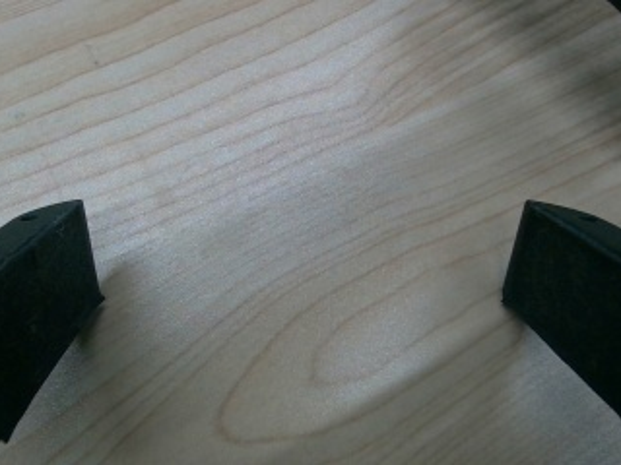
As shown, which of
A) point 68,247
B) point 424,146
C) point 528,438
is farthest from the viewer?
point 424,146

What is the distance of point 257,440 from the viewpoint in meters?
0.085

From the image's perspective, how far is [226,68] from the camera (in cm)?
11.7

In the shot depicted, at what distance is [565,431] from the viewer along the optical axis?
0.093 metres

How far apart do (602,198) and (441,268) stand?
49mm

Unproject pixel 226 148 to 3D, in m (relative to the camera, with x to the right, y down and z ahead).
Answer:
(-0.022, -0.022, 0.108)

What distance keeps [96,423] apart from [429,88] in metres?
0.119

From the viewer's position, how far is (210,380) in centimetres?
8.8

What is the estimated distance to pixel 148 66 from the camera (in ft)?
0.377

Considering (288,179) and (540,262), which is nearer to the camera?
(540,262)

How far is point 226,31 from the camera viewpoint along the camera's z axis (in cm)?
12.2

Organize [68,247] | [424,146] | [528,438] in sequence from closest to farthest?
1. [68,247]
2. [528,438]
3. [424,146]

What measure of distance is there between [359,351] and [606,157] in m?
0.087

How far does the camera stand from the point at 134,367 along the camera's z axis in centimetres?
8.7

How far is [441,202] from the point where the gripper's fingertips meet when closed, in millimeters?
37

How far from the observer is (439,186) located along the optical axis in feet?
0.364

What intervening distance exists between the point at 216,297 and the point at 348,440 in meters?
0.041

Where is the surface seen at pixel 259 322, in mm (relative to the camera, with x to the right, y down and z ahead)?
(-12, 20, 93)

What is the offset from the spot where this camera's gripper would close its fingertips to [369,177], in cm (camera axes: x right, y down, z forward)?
(1.9, -1.0, 0.2)

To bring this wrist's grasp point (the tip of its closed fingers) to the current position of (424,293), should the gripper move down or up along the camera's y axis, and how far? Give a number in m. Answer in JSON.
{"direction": "down", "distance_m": 0.019}

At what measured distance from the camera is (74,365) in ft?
0.281

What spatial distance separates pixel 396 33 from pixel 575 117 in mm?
56

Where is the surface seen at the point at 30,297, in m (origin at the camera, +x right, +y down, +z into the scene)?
(-0.043, 0.010, 0.060)

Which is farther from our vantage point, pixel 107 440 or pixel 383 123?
pixel 383 123

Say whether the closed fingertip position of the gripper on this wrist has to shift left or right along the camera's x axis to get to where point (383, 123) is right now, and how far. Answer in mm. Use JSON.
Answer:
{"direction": "right", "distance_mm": 24}

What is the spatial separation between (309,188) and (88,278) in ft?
0.181
